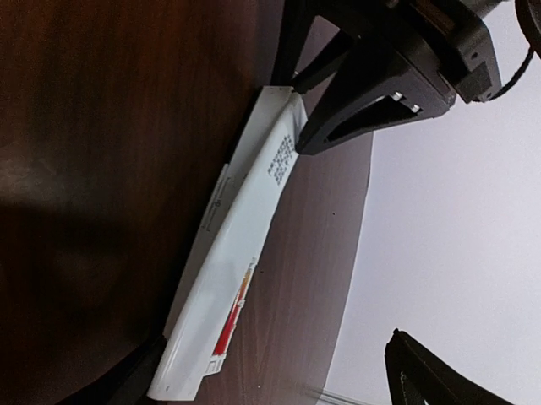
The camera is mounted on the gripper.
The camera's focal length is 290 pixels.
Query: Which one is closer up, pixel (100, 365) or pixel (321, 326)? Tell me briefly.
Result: That's pixel (100, 365).
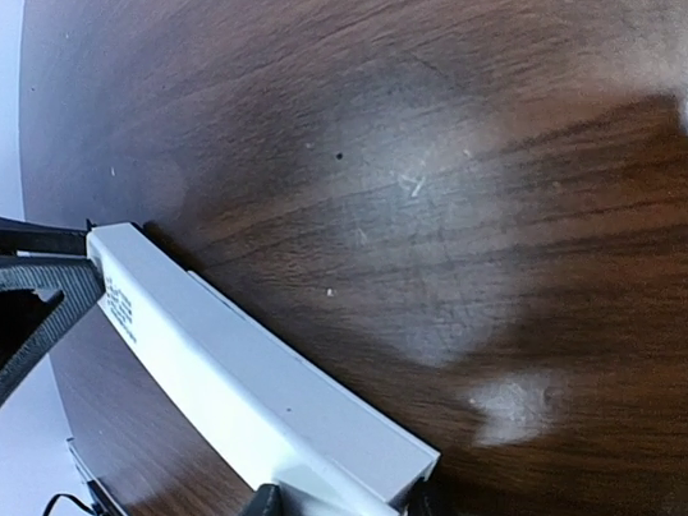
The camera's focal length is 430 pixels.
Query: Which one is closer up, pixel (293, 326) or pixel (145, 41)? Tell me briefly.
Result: That's pixel (293, 326).
